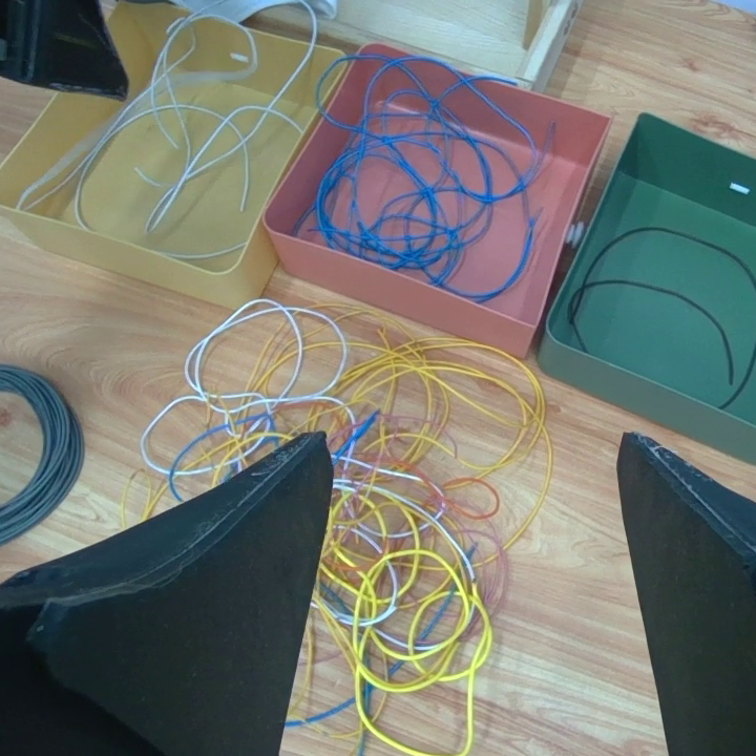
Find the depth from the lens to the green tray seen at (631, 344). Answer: 49.3 cm
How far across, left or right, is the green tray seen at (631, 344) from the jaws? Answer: right 11.4 cm
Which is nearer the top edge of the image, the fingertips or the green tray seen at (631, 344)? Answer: the green tray seen at (631, 344)
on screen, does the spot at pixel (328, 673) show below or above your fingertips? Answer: below
